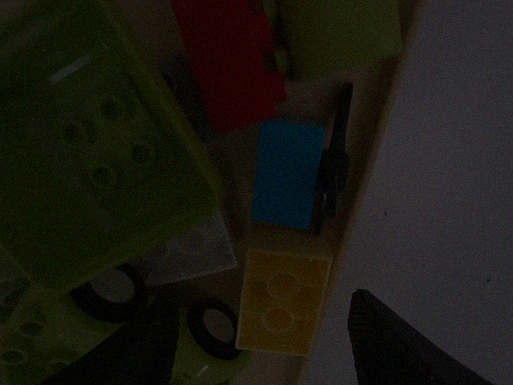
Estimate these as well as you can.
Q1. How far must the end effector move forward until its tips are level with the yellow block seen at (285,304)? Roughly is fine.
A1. 2 cm

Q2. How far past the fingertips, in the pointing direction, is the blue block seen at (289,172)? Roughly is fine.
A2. 2 cm

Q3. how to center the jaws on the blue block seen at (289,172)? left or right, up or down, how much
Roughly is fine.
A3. 1 cm to the right; 4 cm up

